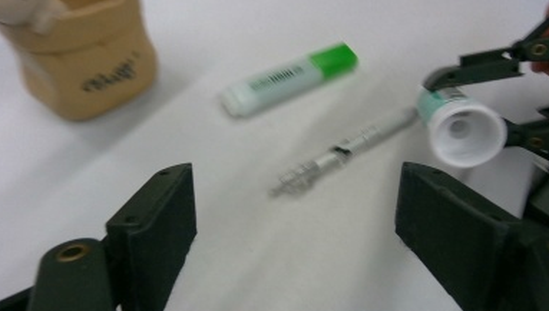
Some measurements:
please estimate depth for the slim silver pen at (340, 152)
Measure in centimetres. 22.0
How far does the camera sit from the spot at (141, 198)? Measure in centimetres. 7.8
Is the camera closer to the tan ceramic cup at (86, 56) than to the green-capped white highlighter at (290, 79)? yes
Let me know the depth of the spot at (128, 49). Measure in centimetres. 19.0
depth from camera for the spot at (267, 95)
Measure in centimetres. 23.1
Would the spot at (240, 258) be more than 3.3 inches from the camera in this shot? yes
